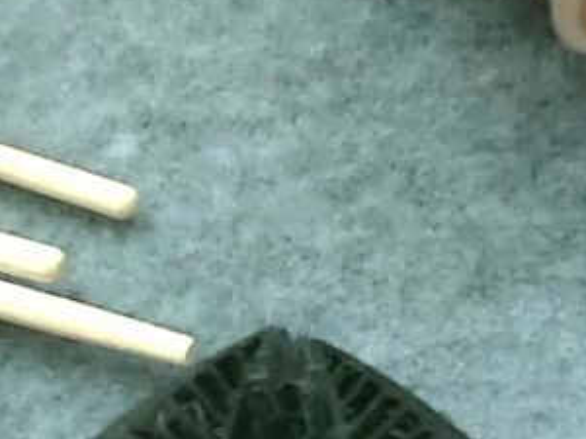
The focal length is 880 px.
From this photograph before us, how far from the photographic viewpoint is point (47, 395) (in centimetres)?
14.6

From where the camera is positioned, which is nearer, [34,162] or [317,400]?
[317,400]

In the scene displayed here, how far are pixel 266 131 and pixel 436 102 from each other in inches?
1.12

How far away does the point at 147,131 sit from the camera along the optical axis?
0.490ft

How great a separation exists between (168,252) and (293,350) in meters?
0.032

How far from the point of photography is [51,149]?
0.497ft

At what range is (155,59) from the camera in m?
0.151

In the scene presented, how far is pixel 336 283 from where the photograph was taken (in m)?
0.141

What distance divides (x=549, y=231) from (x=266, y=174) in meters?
0.046

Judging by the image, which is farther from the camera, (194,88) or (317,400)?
(194,88)

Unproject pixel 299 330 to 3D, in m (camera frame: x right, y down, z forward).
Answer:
(0.001, 0.018, 0.140)

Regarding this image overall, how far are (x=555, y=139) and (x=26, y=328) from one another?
0.091 m

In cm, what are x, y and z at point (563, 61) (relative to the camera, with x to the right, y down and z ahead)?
(4.4, -2.6, 13.9)

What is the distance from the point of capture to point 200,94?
0.149 m

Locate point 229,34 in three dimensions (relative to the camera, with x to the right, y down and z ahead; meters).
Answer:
(-0.011, -0.031, 0.149)

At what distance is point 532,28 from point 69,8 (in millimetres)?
79

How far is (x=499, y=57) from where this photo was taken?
14.1 centimetres

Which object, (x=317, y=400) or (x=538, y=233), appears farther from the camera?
(x=538, y=233)

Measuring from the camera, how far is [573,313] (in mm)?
134

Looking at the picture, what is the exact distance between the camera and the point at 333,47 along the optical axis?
0.479 ft
